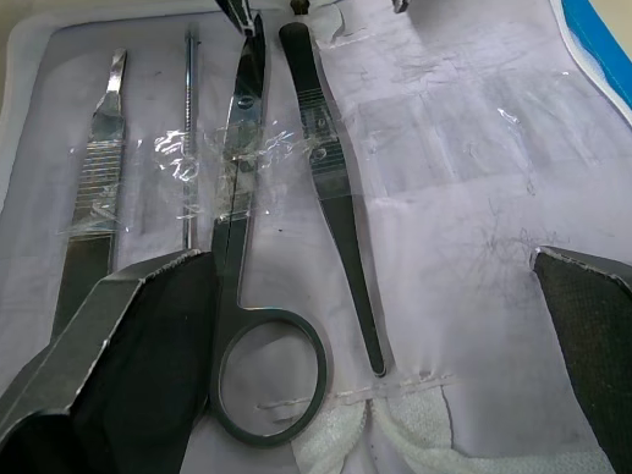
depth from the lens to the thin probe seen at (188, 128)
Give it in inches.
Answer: 5.3in
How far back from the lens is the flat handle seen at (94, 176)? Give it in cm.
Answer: 12.8cm
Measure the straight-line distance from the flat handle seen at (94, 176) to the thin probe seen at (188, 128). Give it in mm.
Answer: 28mm
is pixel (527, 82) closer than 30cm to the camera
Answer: yep
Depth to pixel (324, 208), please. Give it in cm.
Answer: 11.4cm
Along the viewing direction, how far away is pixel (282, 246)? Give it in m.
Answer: 0.110m
